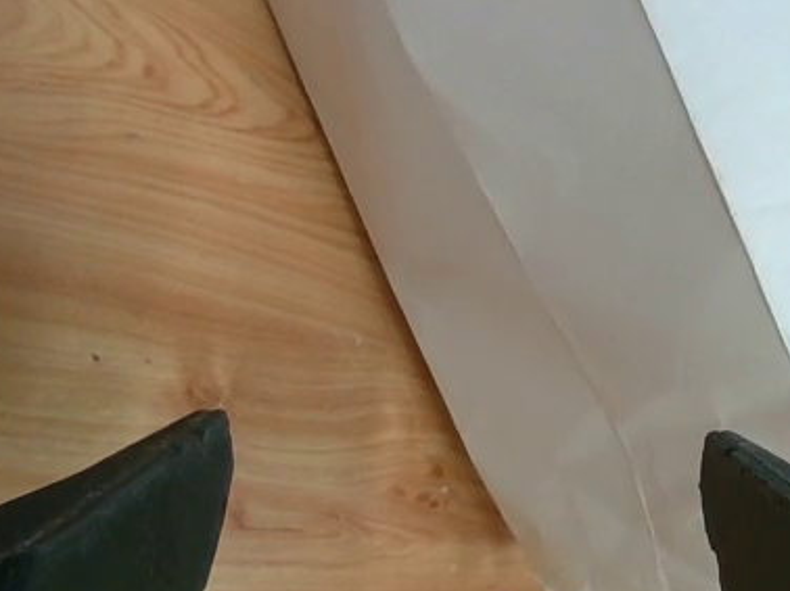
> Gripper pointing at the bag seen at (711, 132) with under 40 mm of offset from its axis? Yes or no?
no
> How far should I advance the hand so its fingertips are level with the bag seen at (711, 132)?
81 mm
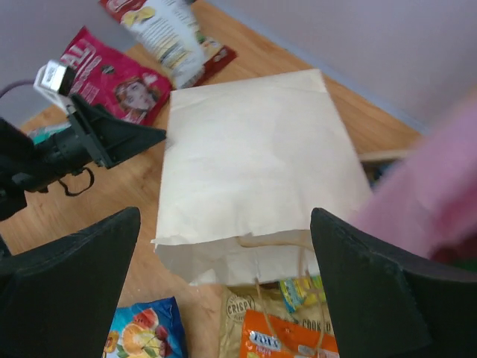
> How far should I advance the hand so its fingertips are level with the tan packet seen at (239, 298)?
61 mm
